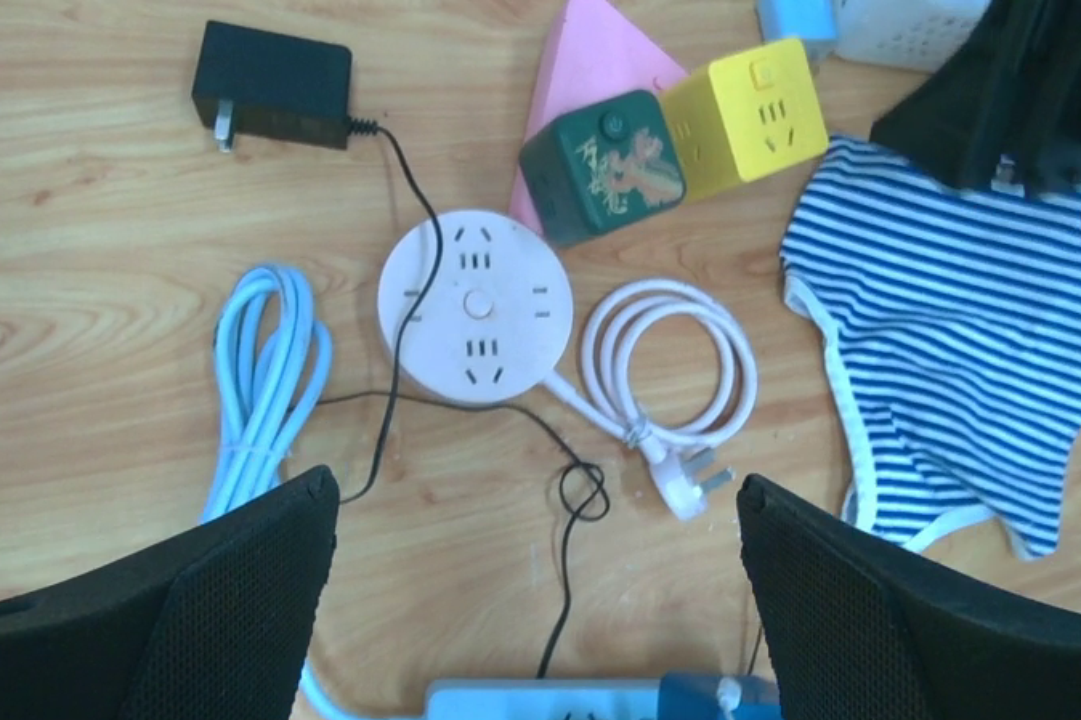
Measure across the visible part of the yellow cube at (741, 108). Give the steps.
Actual span ≈ 5.9 cm
Edge pixels: (725, 56), (762, 176)
Apparent span = √((762 - 725)² + (176 - 56)²) = 126 px
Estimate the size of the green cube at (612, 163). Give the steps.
Actual span ≈ 7.2 cm
Edge pixels: (529, 194), (671, 142)
Apparent span = √((671 - 529)² + (194 - 142)²) = 151 px
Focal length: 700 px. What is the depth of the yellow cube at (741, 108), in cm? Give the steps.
Distance = focal length × actual span / apparent span = 700 × 5.9 / 126 = 32.8 cm
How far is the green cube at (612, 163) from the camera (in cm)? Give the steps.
Distance = focal length × actual span / apparent span = 700 × 7.2 / 151 = 33.4 cm
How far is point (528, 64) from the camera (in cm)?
40.9
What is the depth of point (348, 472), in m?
0.353
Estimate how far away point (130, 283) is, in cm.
34.1
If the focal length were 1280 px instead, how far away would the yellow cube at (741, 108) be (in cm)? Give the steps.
Distance = focal length × actual span / apparent span = 1280 × 5.9 / 126 = 59.9 cm
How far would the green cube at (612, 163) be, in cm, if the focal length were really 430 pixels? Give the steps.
Distance = focal length × actual span / apparent span = 430 × 7.2 / 151 = 20.5 cm
